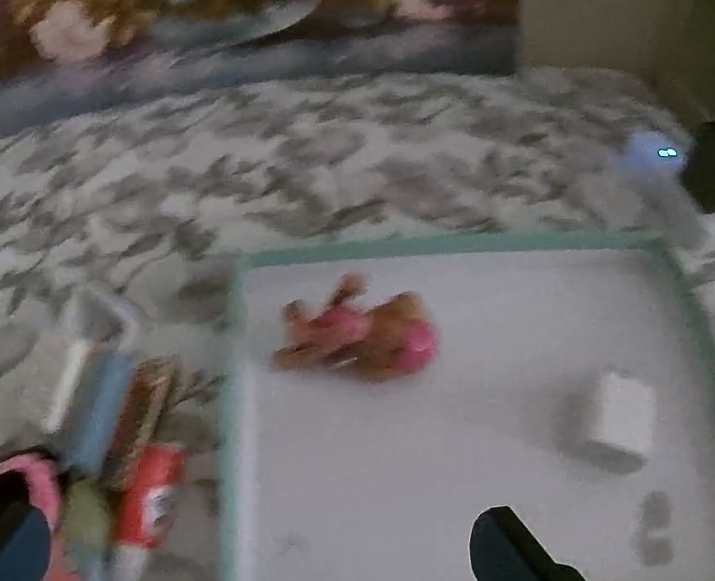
viewer distance to the spot at pixel x=458, y=318: 11.6 in
real distance the white charger seen at x=613, y=422 to the blue light seen at x=661, y=153: 10.7 in
the blue light seen at x=661, y=153 depth (from camera): 14.7 in
estimated depth of the white charger seen at x=613, y=422: 9.0 in
the red tube seen at x=152, y=503 depth value: 8.2 in
distance from camera to the spot at pixel x=245, y=161: 15.4 in
sensor-to-spot at pixel x=317, y=4 distance: 16.7 in
